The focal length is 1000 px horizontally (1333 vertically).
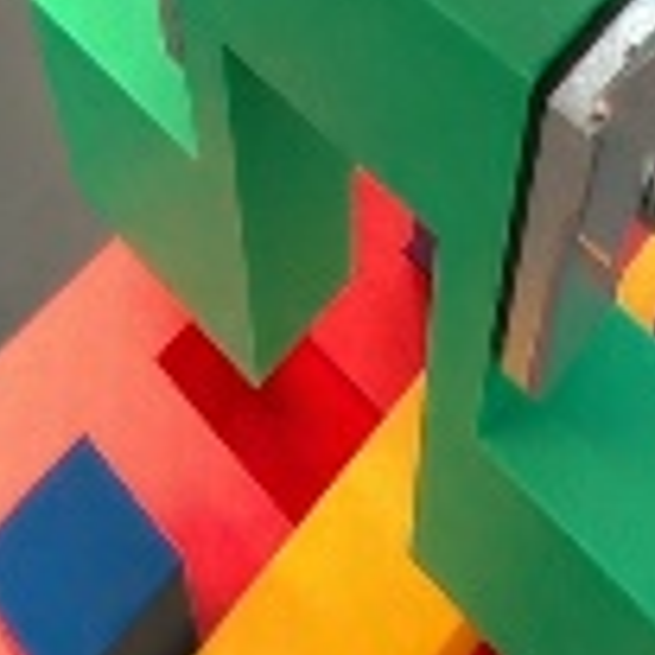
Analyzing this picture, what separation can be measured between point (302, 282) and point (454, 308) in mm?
66

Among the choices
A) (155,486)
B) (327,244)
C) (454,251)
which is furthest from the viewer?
(155,486)

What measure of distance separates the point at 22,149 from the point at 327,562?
0.698ft

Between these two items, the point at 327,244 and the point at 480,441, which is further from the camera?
the point at 327,244

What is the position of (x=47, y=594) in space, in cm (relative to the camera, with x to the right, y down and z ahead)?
(-5.2, 3.7, 18.1)

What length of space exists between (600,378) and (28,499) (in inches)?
4.23

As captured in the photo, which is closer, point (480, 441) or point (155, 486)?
point (480, 441)

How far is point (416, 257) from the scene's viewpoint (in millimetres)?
278

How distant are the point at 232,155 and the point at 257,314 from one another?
34mm

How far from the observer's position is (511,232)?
0.122 m

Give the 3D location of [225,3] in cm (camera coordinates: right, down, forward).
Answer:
(-1.5, -3.5, 14.3)

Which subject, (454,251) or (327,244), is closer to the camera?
(454,251)

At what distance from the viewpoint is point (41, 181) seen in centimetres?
36.4

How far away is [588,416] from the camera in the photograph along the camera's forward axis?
0.151 m

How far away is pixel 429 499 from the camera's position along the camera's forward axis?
0.561 ft

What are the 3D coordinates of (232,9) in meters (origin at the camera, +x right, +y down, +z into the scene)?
(-0.014, -0.034, 0.143)

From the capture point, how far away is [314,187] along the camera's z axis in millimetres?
186

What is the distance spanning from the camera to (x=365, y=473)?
0.223m

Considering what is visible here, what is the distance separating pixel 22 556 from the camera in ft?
0.605

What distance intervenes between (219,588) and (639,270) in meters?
0.119

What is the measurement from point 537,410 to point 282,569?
7.9 centimetres

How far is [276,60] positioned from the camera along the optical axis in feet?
0.461

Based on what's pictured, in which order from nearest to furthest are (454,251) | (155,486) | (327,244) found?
(454,251) < (327,244) < (155,486)
